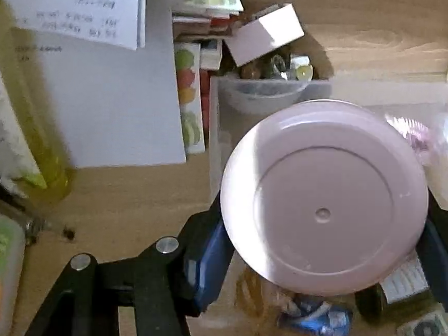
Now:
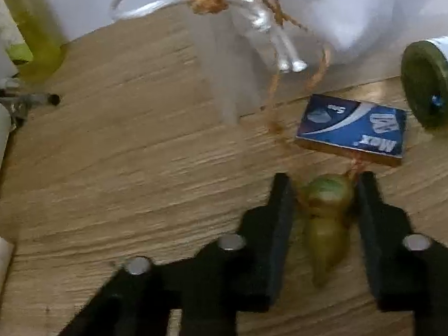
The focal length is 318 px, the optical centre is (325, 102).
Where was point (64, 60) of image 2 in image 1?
[72, 188]
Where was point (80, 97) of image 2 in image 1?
[93, 238]
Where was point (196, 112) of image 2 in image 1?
hidden
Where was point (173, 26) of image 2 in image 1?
[176, 194]
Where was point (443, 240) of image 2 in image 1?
out of view
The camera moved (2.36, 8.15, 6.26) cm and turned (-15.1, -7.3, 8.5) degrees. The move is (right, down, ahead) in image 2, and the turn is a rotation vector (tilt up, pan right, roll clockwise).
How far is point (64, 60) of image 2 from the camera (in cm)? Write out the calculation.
Match in image 1: (72, 188)
Lens distortion: too large to triangulate
Depth ≈ 19.2 cm
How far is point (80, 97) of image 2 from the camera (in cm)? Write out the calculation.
Match in image 1: (93, 238)
Lens distortion: too large to triangulate
Depth ≈ 16.6 cm
